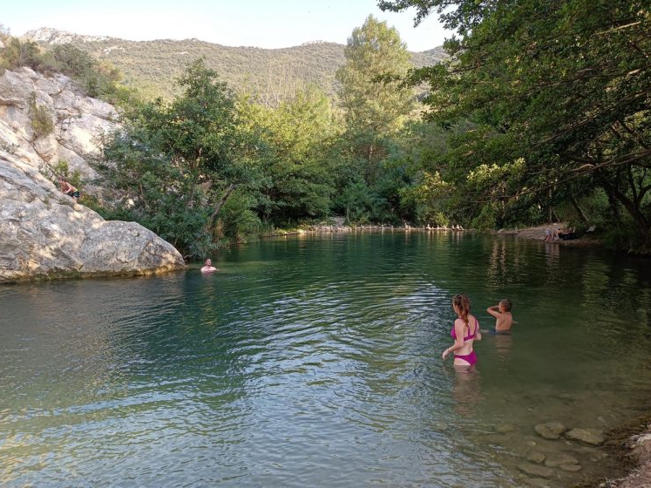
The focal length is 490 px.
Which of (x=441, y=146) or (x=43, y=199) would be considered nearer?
(x=43, y=199)

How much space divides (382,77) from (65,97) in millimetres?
33066

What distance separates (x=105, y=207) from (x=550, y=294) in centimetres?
2188

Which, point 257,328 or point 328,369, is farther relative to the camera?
point 257,328

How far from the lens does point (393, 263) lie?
81.5 ft

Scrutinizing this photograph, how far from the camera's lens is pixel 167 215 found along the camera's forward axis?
81.9ft

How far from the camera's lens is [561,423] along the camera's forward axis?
6.57m

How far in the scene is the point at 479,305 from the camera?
47.1ft

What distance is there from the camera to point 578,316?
1267 centimetres

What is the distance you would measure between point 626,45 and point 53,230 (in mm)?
20325

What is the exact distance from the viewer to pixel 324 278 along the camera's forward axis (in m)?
20.0

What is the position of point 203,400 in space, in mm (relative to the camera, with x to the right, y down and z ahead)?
(-1900, 2437, 7590)

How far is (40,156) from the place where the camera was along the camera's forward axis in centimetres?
3588

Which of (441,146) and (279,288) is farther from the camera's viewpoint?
(441,146)

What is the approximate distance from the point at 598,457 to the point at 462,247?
29.8 m

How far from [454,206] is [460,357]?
28.9 ft

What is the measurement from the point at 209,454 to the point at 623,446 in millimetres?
5030

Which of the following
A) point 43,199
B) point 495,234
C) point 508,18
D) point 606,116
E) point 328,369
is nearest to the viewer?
point 328,369

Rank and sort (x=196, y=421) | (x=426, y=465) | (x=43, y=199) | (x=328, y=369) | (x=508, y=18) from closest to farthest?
(x=426, y=465) < (x=196, y=421) < (x=328, y=369) < (x=508, y=18) < (x=43, y=199)

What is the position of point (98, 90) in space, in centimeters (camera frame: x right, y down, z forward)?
(-2094, -1422, 4510)

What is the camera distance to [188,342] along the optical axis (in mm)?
10746

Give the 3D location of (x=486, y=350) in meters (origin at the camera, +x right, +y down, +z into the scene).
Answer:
(3.33, 2.20, 10.03)

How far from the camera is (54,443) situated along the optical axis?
6229 millimetres
